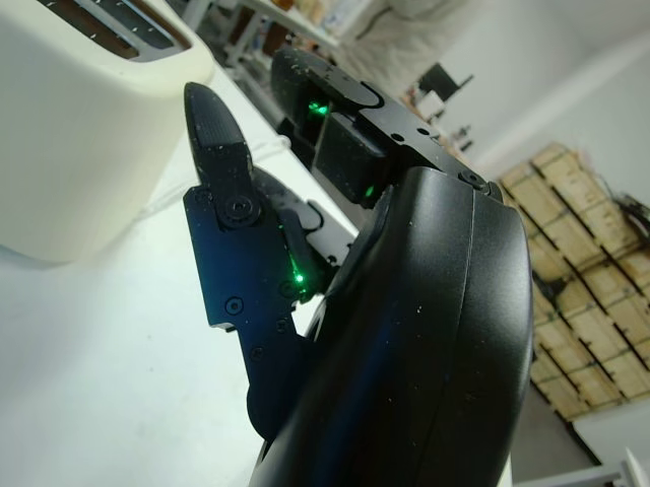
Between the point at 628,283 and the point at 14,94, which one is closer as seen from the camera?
the point at 14,94

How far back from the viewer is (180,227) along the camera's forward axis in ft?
1.09

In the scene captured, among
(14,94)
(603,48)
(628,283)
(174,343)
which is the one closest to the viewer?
(14,94)

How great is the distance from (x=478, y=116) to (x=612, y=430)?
3.18 meters

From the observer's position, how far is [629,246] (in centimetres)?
226.8

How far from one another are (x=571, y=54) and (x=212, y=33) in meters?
3.18

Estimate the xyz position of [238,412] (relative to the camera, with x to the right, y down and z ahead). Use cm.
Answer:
(-6.4, 14.2, 25.1)

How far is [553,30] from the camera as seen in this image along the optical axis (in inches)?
107.31

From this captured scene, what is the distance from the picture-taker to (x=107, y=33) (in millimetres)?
153

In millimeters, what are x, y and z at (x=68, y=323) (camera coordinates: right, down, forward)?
(-171, 58, 209)

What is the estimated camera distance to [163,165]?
24.3cm

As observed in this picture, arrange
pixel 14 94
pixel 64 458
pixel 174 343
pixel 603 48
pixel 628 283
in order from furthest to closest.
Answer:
pixel 603 48, pixel 628 283, pixel 174 343, pixel 64 458, pixel 14 94

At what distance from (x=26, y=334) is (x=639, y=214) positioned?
10.437ft

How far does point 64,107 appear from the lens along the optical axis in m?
0.14

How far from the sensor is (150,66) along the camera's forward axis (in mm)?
152

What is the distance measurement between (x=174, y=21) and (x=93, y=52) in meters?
0.11

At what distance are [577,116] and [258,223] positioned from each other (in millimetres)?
3473

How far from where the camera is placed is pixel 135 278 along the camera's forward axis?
262 mm

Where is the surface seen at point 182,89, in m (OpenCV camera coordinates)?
(-0.074, -0.083, 0.169)

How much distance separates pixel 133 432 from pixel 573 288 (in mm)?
3182

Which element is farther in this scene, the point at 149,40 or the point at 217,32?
the point at 217,32

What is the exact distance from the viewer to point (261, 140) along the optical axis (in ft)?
1.86

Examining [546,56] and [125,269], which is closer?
[125,269]
